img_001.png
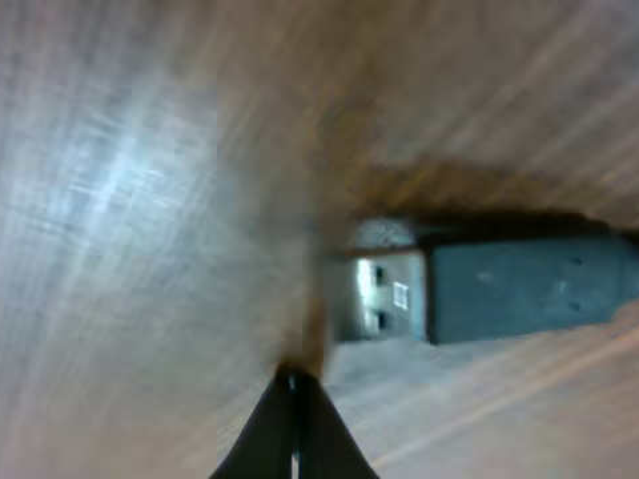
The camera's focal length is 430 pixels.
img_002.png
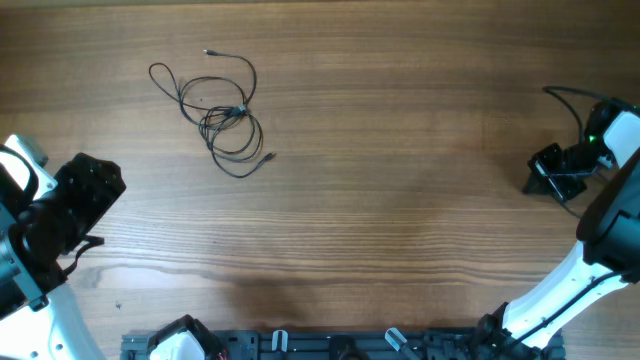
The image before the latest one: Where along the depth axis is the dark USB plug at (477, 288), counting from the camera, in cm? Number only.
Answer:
6.1
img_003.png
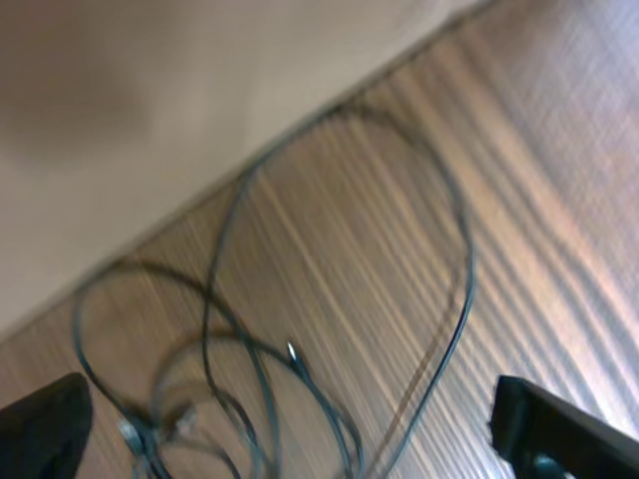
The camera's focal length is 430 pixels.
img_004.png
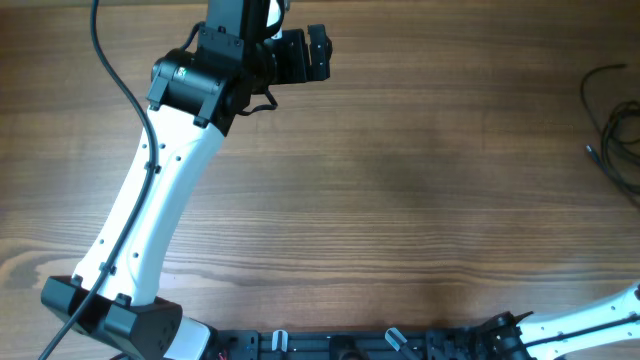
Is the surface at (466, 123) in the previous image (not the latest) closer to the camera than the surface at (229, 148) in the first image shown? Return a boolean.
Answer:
false
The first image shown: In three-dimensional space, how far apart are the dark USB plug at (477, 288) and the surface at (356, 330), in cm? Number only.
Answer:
2.5
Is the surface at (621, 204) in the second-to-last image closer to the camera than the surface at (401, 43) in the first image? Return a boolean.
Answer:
false
